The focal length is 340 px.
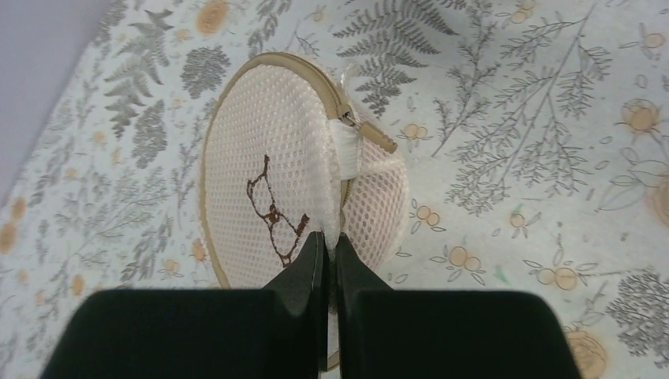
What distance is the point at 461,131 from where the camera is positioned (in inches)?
9.26

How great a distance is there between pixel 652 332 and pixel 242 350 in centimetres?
24.0

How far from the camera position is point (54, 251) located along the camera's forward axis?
0.387m

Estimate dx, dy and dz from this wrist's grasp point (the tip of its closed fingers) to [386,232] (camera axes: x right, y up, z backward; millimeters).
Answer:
(25, 1, -4)

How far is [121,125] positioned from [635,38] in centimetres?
45.6

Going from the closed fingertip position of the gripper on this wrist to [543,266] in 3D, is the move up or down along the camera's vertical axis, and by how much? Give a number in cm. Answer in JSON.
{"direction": "down", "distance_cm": 2.6}

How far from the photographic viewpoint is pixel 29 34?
388 millimetres

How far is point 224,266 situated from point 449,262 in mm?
143

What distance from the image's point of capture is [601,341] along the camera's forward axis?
0.616 ft

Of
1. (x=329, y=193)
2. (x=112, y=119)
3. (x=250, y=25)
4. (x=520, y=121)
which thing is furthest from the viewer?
(x=112, y=119)

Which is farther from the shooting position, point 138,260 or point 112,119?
point 112,119

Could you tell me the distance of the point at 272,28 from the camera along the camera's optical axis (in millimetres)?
315

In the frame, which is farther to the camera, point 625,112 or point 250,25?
point 250,25

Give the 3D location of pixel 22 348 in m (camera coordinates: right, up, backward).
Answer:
(-0.354, -0.175, -0.379)

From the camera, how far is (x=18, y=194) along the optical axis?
43.4 cm

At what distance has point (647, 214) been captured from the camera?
0.620 feet

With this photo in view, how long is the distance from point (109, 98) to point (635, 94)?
488mm

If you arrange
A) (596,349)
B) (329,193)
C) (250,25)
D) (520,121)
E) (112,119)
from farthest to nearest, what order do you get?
(112,119) → (250,25) → (520,121) → (596,349) → (329,193)

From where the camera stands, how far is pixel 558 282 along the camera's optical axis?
200 millimetres

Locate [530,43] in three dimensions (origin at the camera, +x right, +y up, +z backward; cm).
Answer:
(13.1, 10.1, -22.6)

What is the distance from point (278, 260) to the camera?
0.171 meters

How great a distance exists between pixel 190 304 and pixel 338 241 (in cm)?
9.5

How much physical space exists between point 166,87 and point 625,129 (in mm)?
395

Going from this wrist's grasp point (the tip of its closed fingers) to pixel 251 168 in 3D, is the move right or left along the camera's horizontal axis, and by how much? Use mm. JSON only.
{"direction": "left", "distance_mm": 42}

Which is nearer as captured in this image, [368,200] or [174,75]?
[368,200]

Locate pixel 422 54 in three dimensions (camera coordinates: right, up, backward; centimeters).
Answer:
(6.5, 10.4, -25.5)

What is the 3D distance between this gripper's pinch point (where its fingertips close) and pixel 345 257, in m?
0.040
